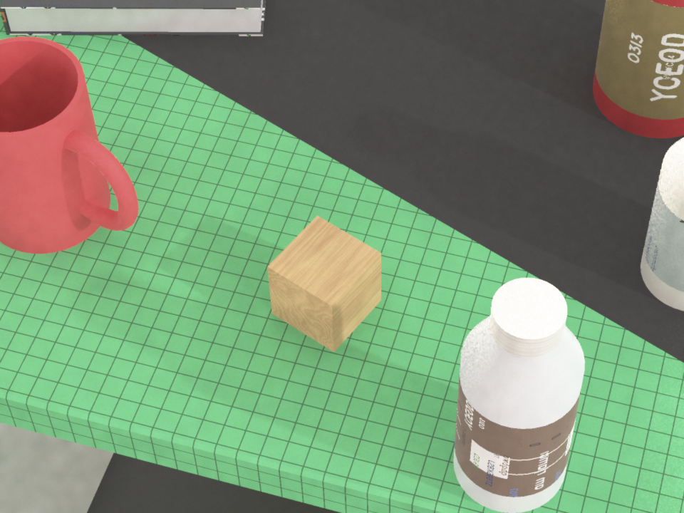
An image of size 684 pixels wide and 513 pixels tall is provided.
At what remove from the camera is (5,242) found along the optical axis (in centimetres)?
79.6

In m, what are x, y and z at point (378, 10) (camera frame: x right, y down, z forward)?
(0.021, -0.142, 0.897)

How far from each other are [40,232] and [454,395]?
22.3cm

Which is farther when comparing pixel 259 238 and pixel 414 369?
pixel 259 238

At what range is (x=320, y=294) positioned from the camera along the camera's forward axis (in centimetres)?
72.8

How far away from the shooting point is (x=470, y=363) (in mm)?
640

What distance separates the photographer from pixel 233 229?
0.802 meters

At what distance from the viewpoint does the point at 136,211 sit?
0.754 m

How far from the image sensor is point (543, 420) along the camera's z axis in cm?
63.8

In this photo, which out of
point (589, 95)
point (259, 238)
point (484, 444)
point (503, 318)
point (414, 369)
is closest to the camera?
point (503, 318)

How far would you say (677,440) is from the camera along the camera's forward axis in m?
0.720

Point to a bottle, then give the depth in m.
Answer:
(518, 399), 0.629 m

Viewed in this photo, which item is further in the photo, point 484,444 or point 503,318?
point 484,444

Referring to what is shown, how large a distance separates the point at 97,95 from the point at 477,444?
12.70 inches

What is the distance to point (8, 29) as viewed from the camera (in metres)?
0.889

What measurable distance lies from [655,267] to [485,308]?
8.5 centimetres

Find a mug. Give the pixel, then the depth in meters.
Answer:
[53,153], 0.741 meters

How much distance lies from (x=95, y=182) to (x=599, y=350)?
264 mm

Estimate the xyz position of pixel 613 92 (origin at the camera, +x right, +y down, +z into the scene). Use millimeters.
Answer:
(144, -87, 824)
